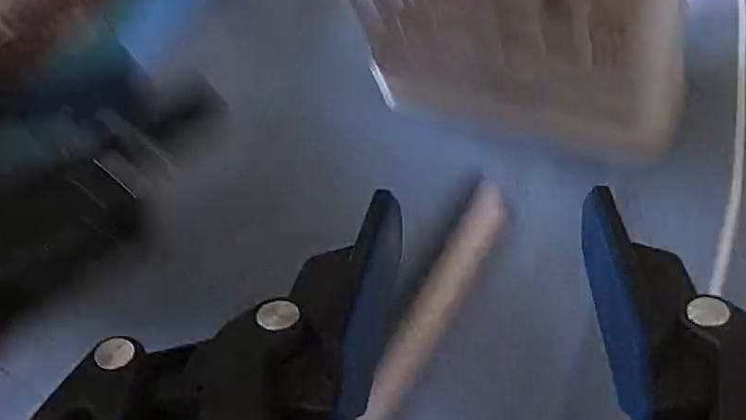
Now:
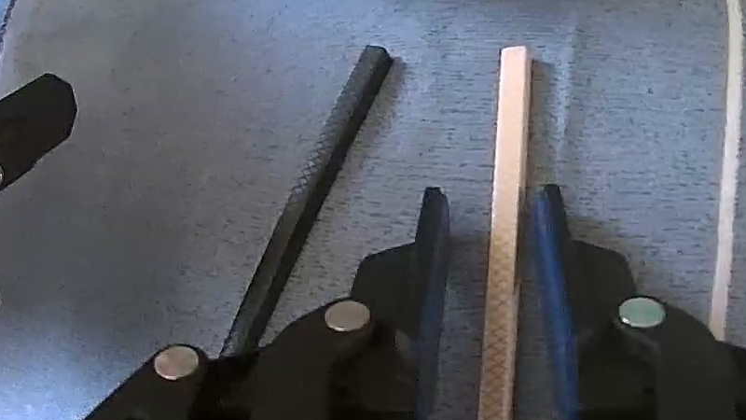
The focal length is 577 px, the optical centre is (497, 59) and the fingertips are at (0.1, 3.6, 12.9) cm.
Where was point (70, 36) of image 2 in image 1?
[208, 108]
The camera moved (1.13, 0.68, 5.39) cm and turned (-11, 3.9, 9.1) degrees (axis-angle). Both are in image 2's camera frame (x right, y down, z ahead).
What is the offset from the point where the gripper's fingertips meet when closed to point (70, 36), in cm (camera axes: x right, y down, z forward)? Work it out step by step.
Same point in image 1: (208, 108)
Lens distortion: too large to triangulate
Depth ≈ 18.4 cm
Right of the camera ≈ -17.1 cm
Down from the camera ≈ -0.9 cm
From the fingertips = (right, down, depth) − fingertips = (-17.1, -0.9, 18.4) − (0.1, 3.6, 12.9) = (-17.2, -4.5, 5.5) cm
Between the fingers? no
